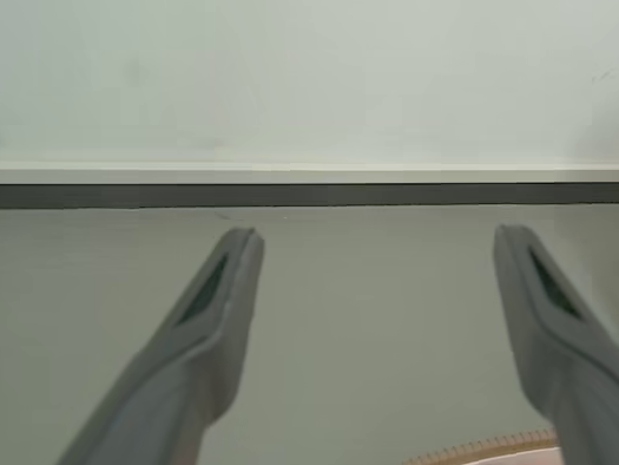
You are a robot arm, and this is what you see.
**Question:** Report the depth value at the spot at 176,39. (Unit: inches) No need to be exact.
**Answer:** 25 in

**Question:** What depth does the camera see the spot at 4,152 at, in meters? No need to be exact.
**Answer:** 0.72 m

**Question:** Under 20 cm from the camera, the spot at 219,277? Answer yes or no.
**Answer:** yes

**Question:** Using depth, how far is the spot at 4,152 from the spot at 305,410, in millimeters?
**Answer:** 476 mm

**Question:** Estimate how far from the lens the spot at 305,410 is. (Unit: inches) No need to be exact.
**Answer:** 23 in

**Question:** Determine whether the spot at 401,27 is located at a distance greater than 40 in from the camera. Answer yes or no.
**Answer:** no

